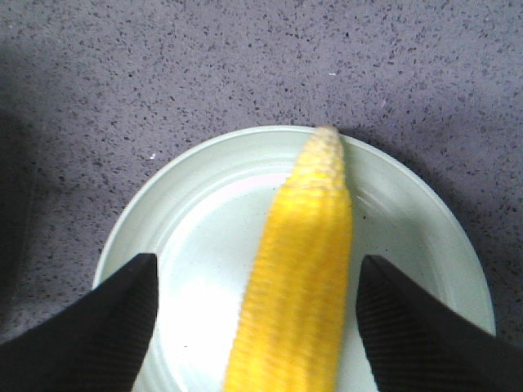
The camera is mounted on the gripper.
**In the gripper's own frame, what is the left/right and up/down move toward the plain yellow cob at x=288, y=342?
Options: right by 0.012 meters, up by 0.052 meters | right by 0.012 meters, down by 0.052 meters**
right by 0.012 meters, down by 0.052 meters

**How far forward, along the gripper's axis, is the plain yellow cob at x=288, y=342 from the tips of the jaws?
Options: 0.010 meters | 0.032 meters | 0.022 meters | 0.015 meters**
0.032 meters

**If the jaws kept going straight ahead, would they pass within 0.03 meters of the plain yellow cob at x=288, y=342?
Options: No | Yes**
No

